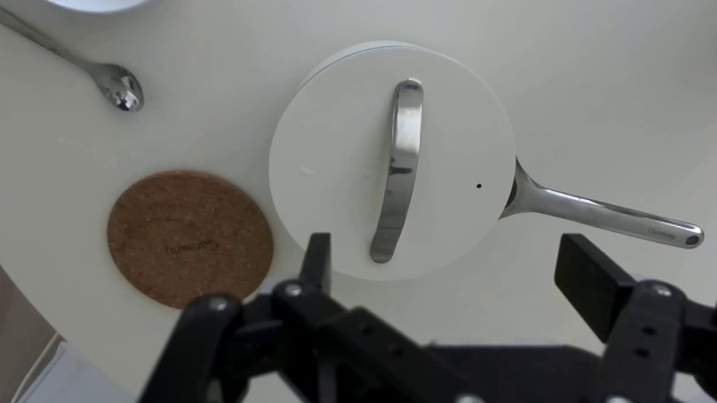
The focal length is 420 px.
1. What's the distance from my viewpoint to the surface at (594, 126) in m?
0.465 m.
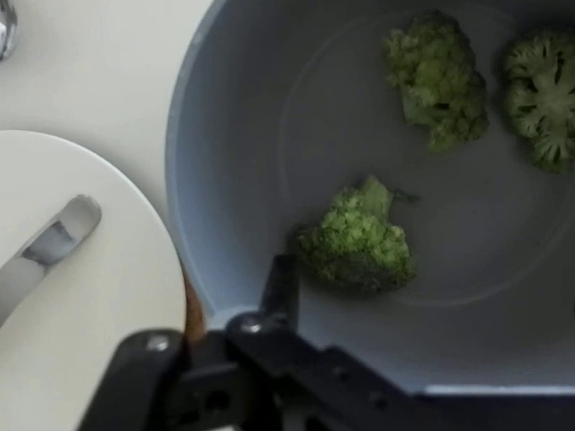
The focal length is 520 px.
2. What's the distance from my viewpoint to the surface at (454, 146) in m?
0.270 m.
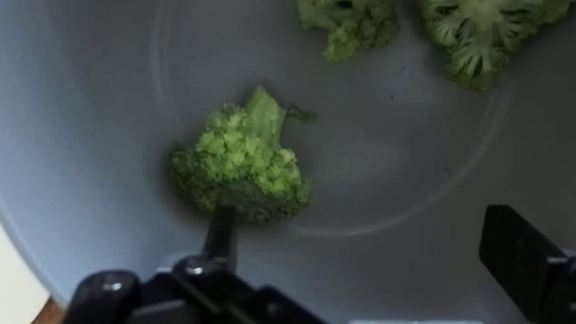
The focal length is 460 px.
3. What's the distance from my viewpoint to the surface at (52, 65) in m?
0.146 m.
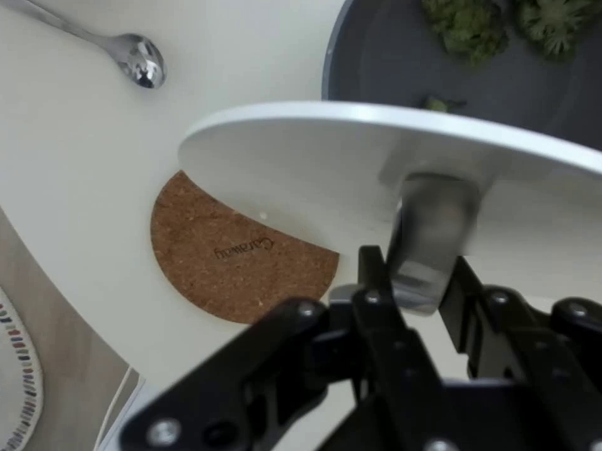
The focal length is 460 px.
4. What's the distance from my viewpoint to the surface at (490, 92) in m?
0.349 m.
